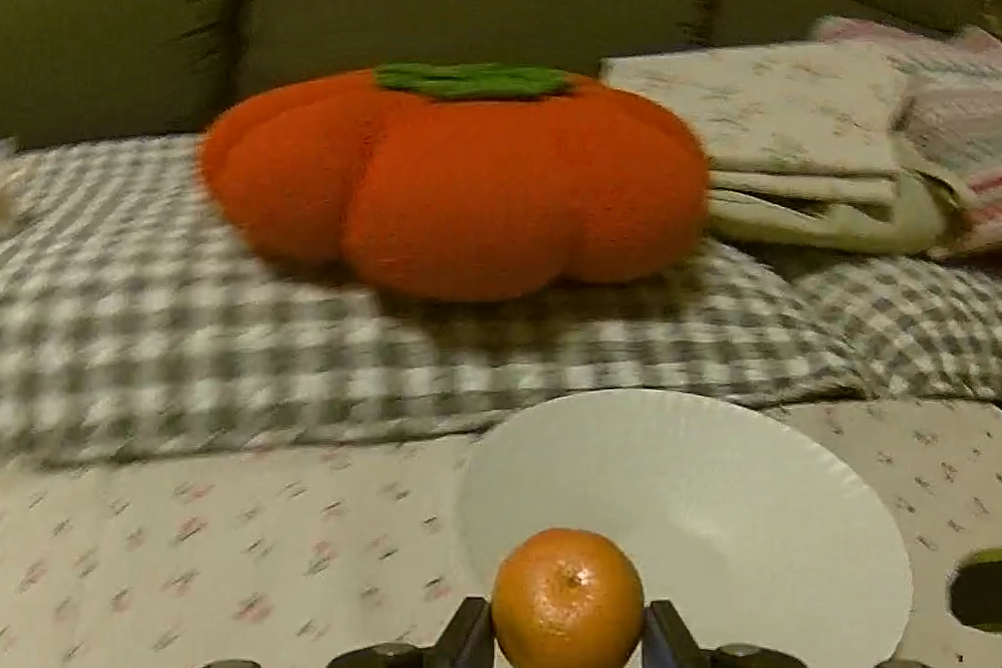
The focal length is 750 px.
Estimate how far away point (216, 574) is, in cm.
31.6
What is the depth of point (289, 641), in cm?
29.2
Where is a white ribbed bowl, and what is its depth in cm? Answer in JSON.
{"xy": [739, 491], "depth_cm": 38.8}
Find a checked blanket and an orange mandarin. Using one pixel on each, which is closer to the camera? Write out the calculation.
Checked blanket: at (181, 332), depth ≈ 37.9 cm
Orange mandarin: at (570, 607), depth ≈ 14.6 cm
Comparison: 14.6 < 37.9
Closer: orange mandarin
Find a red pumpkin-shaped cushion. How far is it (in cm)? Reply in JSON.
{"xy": [460, 182], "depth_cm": 38.5}
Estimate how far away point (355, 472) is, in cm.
38.4
